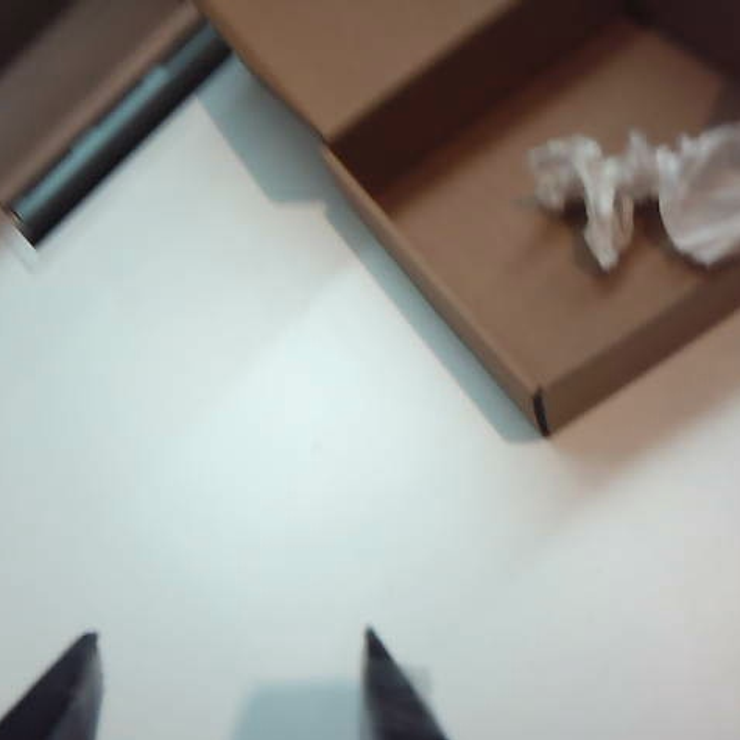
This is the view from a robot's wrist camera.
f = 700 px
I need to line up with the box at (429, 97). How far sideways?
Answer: right 7.8 centimeters
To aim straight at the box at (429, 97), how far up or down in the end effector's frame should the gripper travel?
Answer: up 2.4 centimeters
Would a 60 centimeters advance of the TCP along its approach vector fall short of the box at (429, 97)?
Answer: nope
